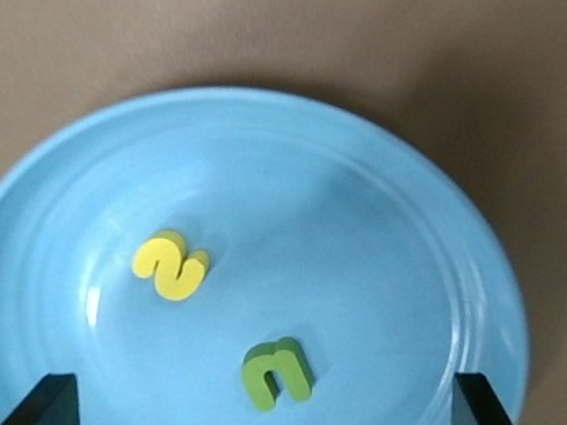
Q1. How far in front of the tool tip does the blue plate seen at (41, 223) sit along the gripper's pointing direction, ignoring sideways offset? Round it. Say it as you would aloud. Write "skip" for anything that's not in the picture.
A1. Two inches

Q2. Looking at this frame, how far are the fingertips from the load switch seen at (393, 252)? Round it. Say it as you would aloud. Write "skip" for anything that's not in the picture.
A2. skip

